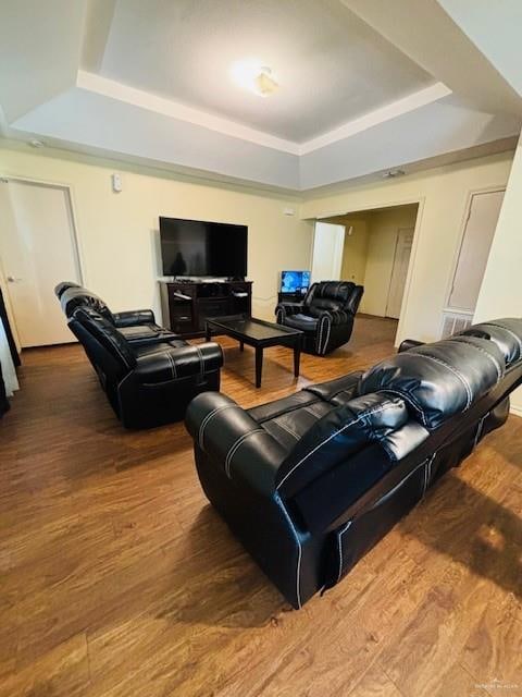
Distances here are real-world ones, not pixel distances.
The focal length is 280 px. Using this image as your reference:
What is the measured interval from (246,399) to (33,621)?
1.81 meters

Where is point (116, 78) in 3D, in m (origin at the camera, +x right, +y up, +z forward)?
(-1.39, 2.60, 2.75)

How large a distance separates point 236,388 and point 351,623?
1.96 metres

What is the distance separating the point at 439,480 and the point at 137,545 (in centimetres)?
170

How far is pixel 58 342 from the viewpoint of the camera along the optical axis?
3969 mm

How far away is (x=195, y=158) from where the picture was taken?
379cm

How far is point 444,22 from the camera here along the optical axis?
1.51 m

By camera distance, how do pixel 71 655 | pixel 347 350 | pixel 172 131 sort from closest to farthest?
pixel 71 655 → pixel 172 131 → pixel 347 350

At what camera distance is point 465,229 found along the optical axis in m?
3.57

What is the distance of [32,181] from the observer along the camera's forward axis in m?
3.41

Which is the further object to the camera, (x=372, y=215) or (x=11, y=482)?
(x=372, y=215)

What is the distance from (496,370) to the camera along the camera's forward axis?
84cm

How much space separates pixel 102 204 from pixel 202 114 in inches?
67.5

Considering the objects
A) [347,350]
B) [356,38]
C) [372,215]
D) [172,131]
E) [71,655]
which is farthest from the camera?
[372,215]

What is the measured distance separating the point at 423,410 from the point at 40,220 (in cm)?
464

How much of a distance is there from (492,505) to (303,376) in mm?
1871

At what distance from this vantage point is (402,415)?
669mm

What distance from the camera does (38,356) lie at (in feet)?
11.6

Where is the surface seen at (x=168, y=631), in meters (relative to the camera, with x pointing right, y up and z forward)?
(-0.33, -0.99, 1.00)

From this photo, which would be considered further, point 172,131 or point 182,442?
point 172,131

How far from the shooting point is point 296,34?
214 centimetres

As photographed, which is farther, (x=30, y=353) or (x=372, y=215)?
(x=372, y=215)

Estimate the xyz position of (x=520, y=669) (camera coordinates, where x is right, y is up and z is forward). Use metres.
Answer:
(0.84, -1.04, 0.93)
